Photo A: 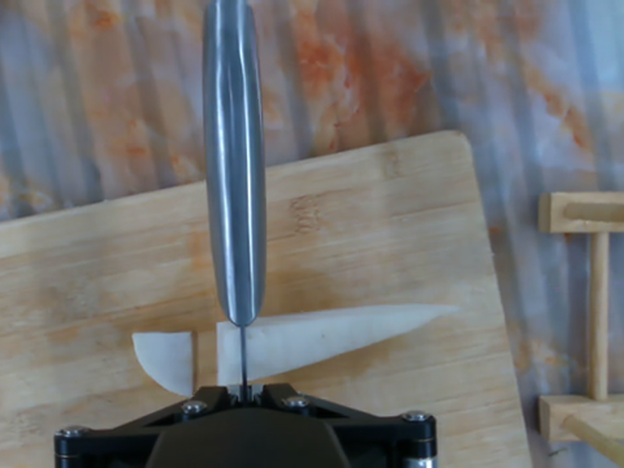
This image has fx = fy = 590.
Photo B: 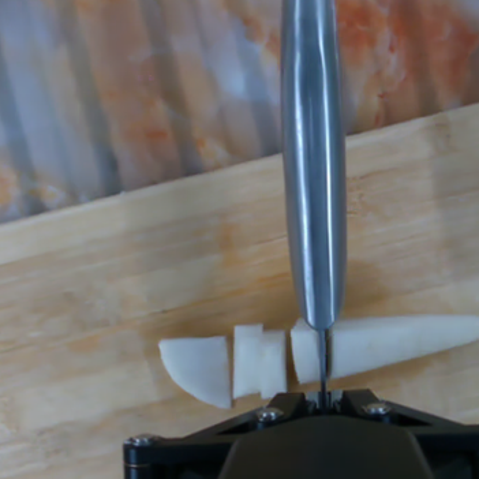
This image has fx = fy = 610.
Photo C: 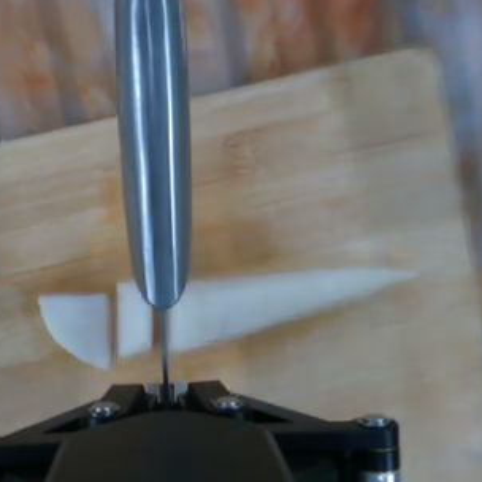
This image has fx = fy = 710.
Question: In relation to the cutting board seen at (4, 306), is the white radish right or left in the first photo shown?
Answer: right

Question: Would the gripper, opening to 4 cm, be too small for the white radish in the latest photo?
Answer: nope

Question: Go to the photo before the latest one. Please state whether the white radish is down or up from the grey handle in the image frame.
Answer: down

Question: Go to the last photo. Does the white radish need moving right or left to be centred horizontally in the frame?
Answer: right

